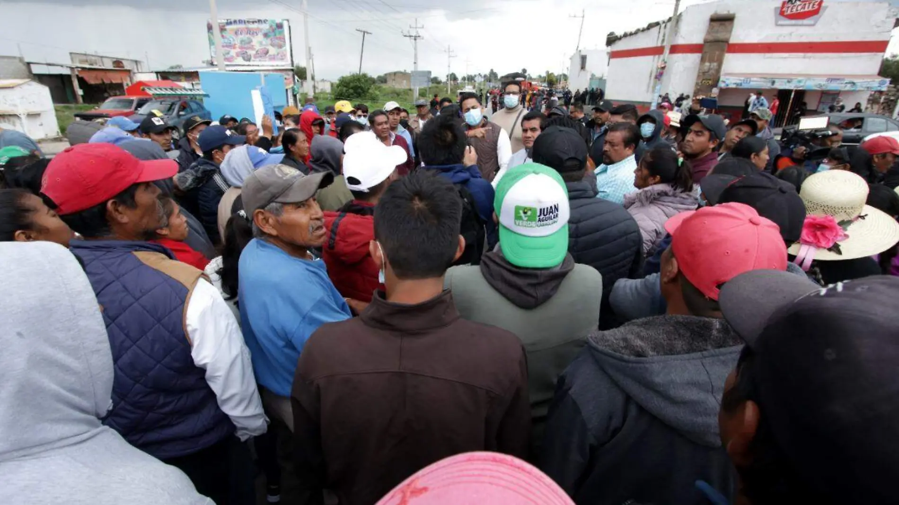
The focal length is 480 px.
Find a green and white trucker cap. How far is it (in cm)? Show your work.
Position in the image: (532, 216)
Edge pixels: (528, 163), (538, 268)
Apparent size = sqrt((538 - 528)**2 + (268 - 163)**2) = 105 px
True size ~ 21.5 cm
Depth = focal length * true size / apparent size = 480 * 21.5 / 105 = 98.3 cm
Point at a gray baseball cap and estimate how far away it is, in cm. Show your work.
Position in the image: (280, 186)
Edge pixels: (240, 192), (333, 178)
Apparent size = sqrt((333 - 240)**2 + (192 - 178)**2) = 94 px
True size ~ 22.7 cm
Depth = focal length * true size / apparent size = 480 * 22.7 / 94 = 115.9 cm
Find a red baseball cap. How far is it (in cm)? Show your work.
Position in the image: (96, 175)
Edge pixels: (40, 186), (177, 162)
Apparent size = sqrt((177 - 40)**2 + (186 - 162)**2) = 139 px
True size ~ 29.6 cm
Depth = focal length * true size / apparent size = 480 * 29.6 / 139 = 102.2 cm
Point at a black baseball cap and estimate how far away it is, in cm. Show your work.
Position in the image: (769, 201)
Edge pixels: (706, 177), (805, 221)
Apparent size = sqrt((805 - 706)**2 + (221 - 177)**2) = 108 px
True size ~ 27.6 cm
Depth = focal length * true size / apparent size = 480 * 27.6 / 108 = 122.7 cm
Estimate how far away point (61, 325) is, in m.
0.675
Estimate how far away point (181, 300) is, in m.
0.947
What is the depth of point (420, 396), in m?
0.776
